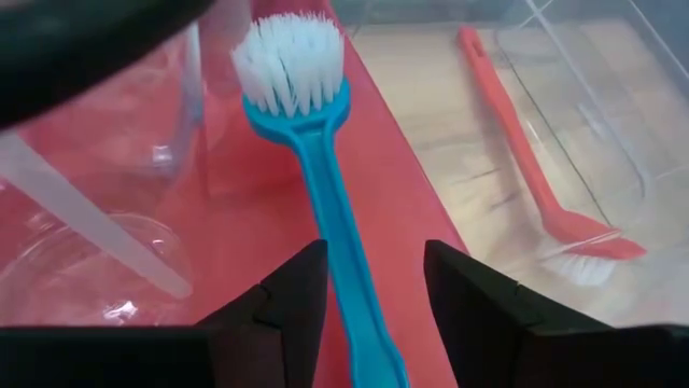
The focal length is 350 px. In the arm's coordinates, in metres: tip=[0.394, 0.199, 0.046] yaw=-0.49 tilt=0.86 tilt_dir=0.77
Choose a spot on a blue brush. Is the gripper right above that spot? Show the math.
Blue brush: pixel (287, 57)
Where the gripper would land: (327, 291)
Error right in the picture ≈ -0.036 m
Error up in the picture ≈ 0.060 m
Picture right, in the arm's axes = (cos(yaw), sin(yaw)) = (cos(-0.49), sin(-0.49)) = (0.882, -0.471)
Picture up, in the arm's axes = (-sin(yaw), cos(yaw)) = (0.471, 0.882)
Move = error right × picture right + error up × picture up = -0.036 × (0.882, -0.471) + 0.060 × (0.471, 0.882) = (-0.003, 0.070) m
Target = tip + move = (0.394, 0.199) + (-0.003, 0.070) = (0.391, 0.269) m
Distance to move = √((-0.003)² + 0.070²) = 0.070 m
Lined up (within 0.02 m)? 0.070 ≥ 0.02, so no
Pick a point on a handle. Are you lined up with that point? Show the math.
Handle: pixel (491, 87)
Where the gripper would land: (327, 291)
Error right in the picture ≈ 0.114 m
Error up in the picture ≈ 0.148 m
Picture right, in the arm's axes = (cos(yaw), sin(yaw)) = (cos(-0.49), sin(-0.49)) = (0.882, -0.471)
Picture up, in the arm's axes = (-sin(yaw), cos(yaw)) = (0.471, 0.882)
Move = error right × picture right + error up × picture up = 0.114 × (0.882, -0.471) + 0.148 × (0.471, 0.882) = (0.170, 0.077) m
Target = tip + move = (0.394, 0.199) + (0.170, 0.077) = (0.564, 0.276) m
Distance to move = √(0.170² + 0.077²) = 0.187 m
Lined up (within 0.02 m)? 0.187 ≥ 0.02, so no
